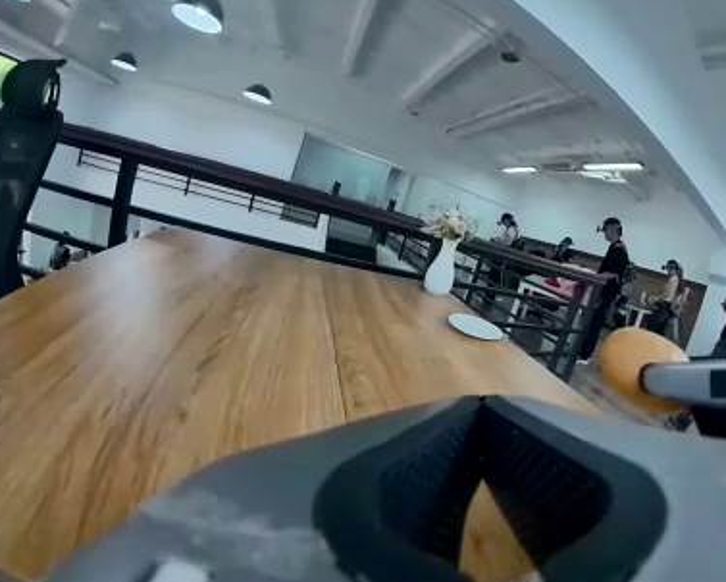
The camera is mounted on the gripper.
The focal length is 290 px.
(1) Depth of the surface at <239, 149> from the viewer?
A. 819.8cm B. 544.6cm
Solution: B
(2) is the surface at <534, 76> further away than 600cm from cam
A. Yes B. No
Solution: B
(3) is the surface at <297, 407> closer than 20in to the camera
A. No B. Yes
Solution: B
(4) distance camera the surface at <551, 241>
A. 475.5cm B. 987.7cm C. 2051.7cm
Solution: A
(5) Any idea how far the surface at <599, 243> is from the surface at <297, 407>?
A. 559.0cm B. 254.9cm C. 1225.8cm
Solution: A
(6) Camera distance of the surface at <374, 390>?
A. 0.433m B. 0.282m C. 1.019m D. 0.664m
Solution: A
